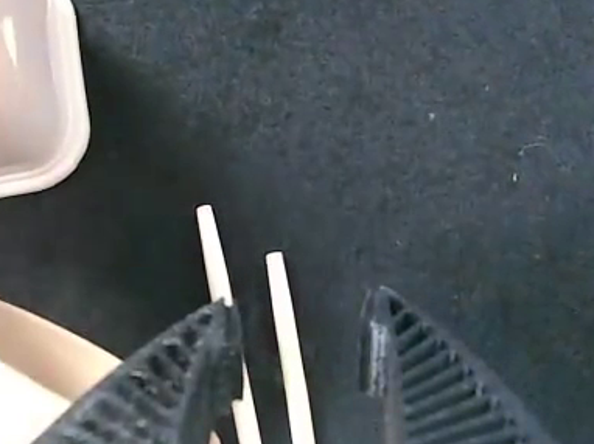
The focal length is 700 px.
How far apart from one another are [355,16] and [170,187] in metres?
0.07

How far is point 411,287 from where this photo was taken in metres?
0.19

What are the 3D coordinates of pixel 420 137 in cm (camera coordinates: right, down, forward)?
(3.5, -2.4, 19.9)

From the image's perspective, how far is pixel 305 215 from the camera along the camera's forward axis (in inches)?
7.77

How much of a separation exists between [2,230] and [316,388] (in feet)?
0.33

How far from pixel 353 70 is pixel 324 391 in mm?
92

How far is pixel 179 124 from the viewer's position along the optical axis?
20.7 centimetres

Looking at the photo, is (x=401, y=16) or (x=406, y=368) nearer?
(x=406, y=368)

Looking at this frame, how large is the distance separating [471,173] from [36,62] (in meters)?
0.12

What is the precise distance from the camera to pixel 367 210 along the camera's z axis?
7.71 inches

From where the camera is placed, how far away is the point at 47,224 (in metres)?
0.20

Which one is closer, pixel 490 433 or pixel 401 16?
pixel 490 433

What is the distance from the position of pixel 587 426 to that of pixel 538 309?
0.03 metres

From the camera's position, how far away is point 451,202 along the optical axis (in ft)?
0.64

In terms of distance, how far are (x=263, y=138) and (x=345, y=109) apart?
0.99 inches

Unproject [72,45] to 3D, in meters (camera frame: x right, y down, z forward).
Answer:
(-0.066, -0.052, 0.208)

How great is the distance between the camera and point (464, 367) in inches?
4.42

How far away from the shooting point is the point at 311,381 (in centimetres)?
18.7

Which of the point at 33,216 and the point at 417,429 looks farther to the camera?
the point at 33,216

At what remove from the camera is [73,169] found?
0.677ft

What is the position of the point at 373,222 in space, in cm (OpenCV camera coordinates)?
(2.1, 0.0, 19.5)
